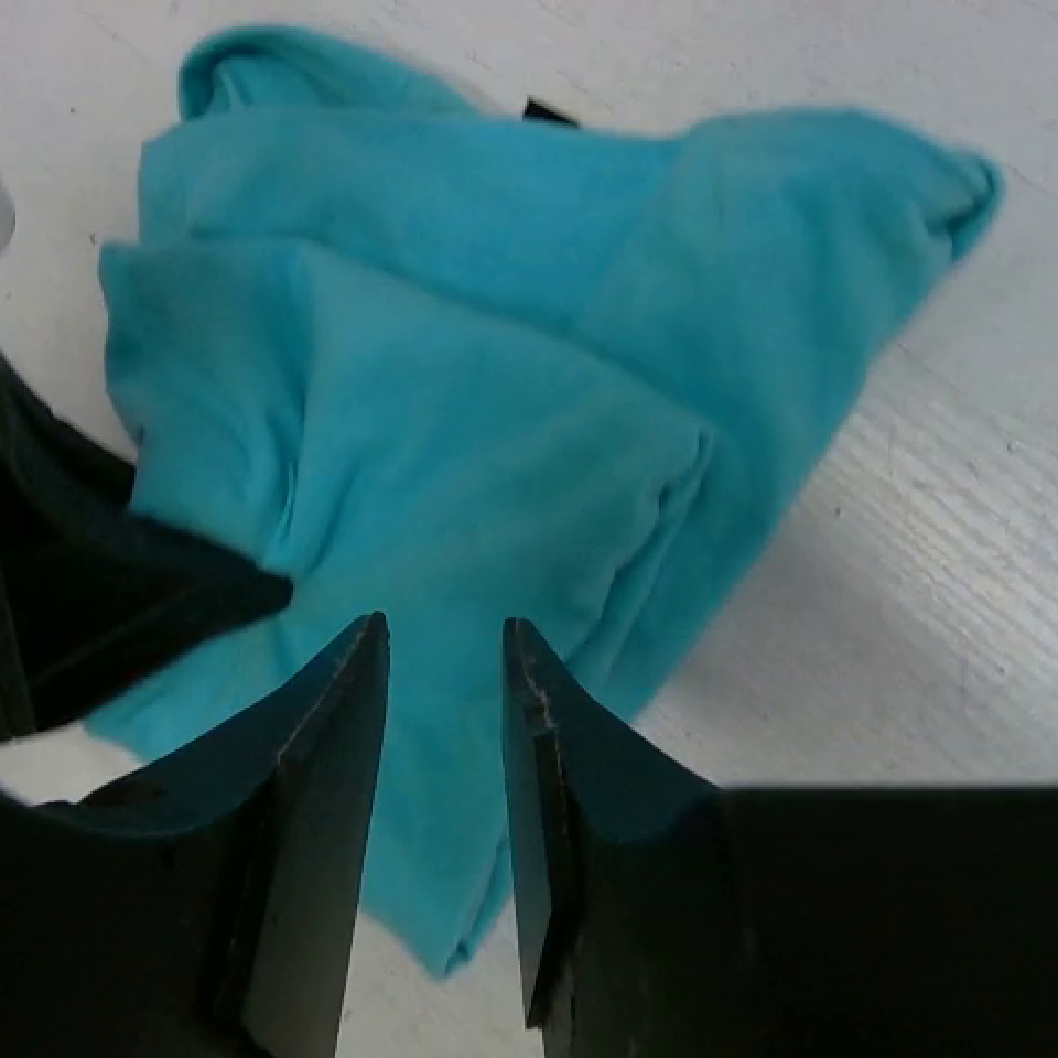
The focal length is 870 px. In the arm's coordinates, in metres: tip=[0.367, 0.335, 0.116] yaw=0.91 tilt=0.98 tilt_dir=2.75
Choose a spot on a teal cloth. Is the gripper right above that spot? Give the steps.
Teal cloth: pixel (474, 369)
Spot straight below the gripper: (569, 617)
Gap right in the picture ≈ -0.025 m
Gap up in the picture ≈ 0.066 m
Picture right, in the arm's axes = (cos(yaw), sin(yaw)) = (cos(0.91), sin(0.91)) = (0.614, 0.790)
Picture up, in the arm's axes = (-sin(yaw), cos(yaw)) = (-0.790, 0.614)
Move = gap right · picture right + gap up · picture up = -0.025 · (0.614, 0.790) + 0.066 · (-0.790, 0.614) = (-0.067, 0.021) m
Target = tip + move = (0.367, 0.335) + (-0.067, 0.021) = (0.300, 0.356) m
Distance to move = √((-0.067)² + 0.021²) = 0.070 m
Lined up (within 0.02 m)? 0.070 ≥ 0.02, so no
